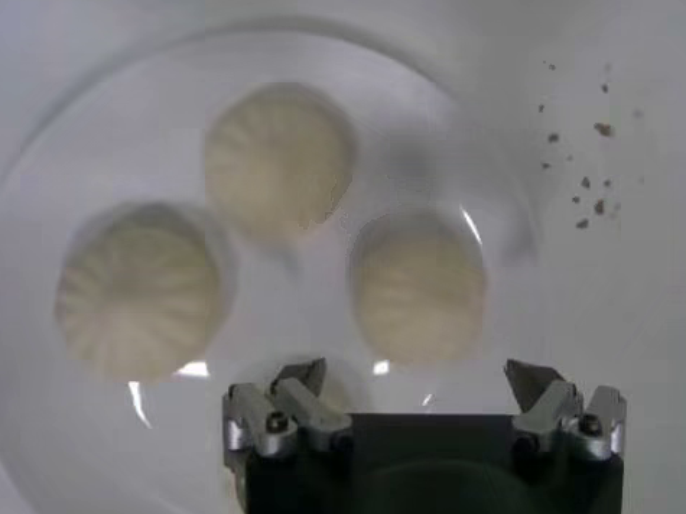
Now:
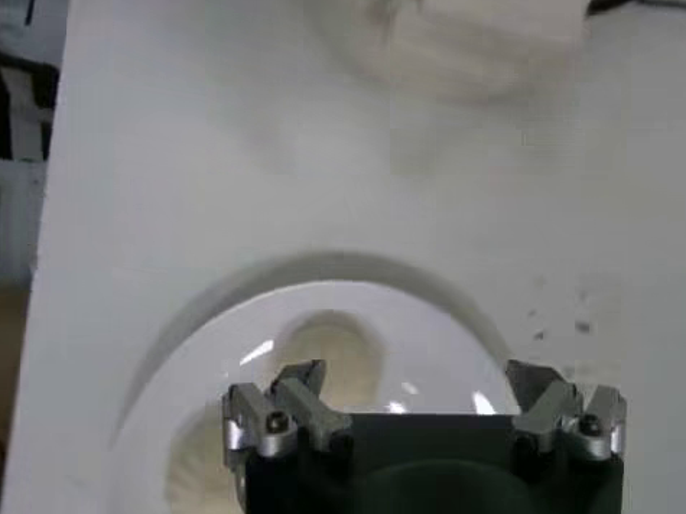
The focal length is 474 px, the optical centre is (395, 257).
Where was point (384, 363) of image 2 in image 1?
[352, 161]
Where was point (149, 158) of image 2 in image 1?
out of view
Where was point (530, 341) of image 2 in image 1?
[543, 144]
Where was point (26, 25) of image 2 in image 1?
out of view
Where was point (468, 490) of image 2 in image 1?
on the gripper
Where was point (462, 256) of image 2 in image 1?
[450, 31]
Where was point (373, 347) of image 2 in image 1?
[336, 139]
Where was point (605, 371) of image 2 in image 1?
[630, 186]
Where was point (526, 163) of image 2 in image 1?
out of view
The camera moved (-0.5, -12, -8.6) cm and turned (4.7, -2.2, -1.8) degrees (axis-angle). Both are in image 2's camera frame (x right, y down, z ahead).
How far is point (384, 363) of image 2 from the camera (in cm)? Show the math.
Match in image 1: (352, 161)
Lens distortion: small
Without the rotation = (352, 161) rotated by (-4.7, 2.2, 1.8) degrees = (373, 200)
Shift in y = 200 − 363 = -163 px
Pixels from centre = 200 − 257 = -57 px
Depth = (focal length × move down − pixels from centre × move ahead) ÷ shift = (474 × (-12) − (-57) × (-8.6)) ÷ (-163) = (-5688 − 490.2) ÷ (-163) = -6178.2 ÷ (-163) = 37.9 cm
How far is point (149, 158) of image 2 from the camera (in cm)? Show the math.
Match in image 1: out of view, so can't triangulate
Estimated depth ≈ 36.2 cm
